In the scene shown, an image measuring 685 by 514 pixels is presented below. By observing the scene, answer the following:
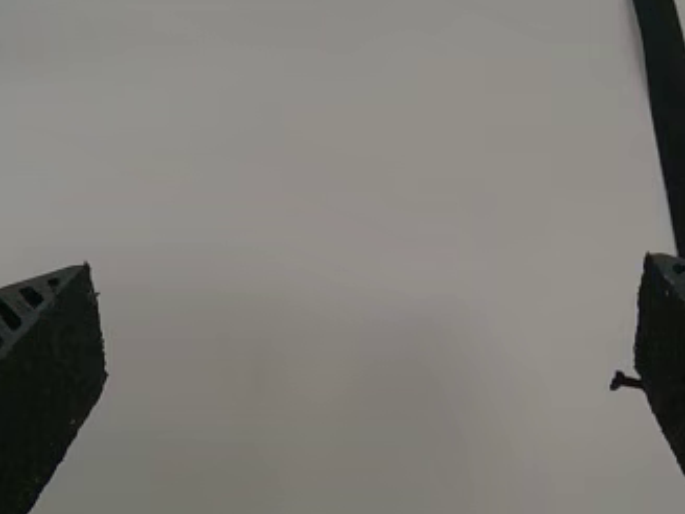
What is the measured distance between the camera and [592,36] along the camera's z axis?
427 mm

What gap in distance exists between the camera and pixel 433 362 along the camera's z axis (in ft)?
1.012

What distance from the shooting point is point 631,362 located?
0.995ft

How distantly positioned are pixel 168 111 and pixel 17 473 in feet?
1.060

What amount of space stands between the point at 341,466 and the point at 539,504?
2.73 inches

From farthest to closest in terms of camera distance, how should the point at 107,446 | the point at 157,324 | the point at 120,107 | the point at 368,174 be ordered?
the point at 120,107
the point at 368,174
the point at 157,324
the point at 107,446

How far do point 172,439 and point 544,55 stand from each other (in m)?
0.265

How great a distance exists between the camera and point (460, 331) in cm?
31.7

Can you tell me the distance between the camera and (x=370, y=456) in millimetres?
286

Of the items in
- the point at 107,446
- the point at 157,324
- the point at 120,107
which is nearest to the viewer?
the point at 107,446

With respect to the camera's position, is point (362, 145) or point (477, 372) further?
point (362, 145)

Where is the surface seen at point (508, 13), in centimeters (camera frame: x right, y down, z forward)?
(9.0, -13.2, 44.3)

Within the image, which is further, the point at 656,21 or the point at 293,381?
the point at 656,21

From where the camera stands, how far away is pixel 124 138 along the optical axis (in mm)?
396

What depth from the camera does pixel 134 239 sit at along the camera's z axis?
1.169ft

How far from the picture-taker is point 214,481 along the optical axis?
28.5 cm

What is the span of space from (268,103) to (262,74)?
0.022m

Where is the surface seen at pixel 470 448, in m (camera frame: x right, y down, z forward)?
(0.046, 0.068, 0.286)

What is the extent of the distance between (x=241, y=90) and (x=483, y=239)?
14.9 centimetres

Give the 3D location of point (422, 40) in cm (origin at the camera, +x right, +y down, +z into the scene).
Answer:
(4.2, -11.3, 43.1)

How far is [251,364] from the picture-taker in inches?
12.33

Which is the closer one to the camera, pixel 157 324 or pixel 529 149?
pixel 157 324

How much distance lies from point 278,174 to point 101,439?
0.141 metres
